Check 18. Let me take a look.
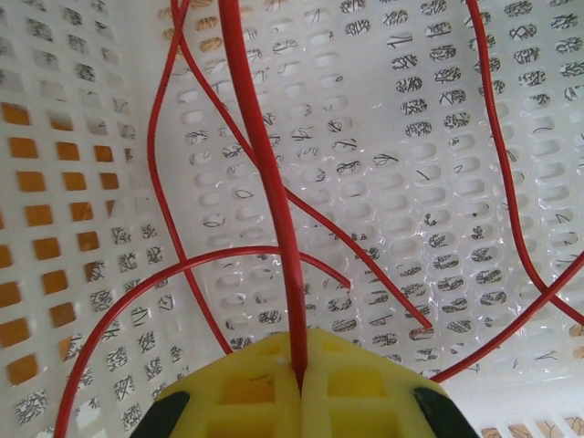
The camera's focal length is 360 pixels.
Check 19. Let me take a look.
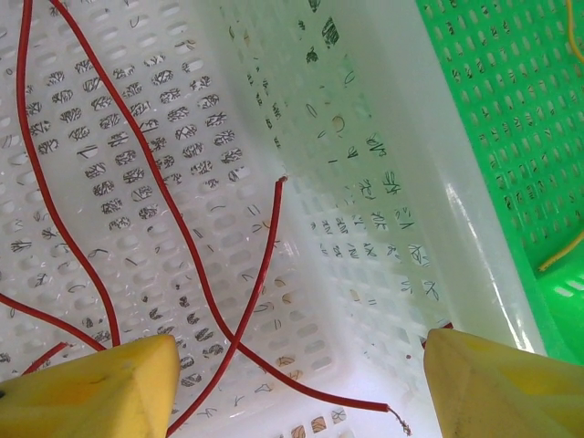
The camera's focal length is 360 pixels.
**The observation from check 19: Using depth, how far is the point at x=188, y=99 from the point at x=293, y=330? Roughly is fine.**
Approximately 0.13 m.

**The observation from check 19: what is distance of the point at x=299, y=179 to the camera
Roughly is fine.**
Its depth is about 0.16 m.

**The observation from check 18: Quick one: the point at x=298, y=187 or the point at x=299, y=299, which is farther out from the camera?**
The point at x=298, y=187 is further away.

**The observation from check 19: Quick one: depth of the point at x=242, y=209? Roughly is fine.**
Close to 0.18 m.

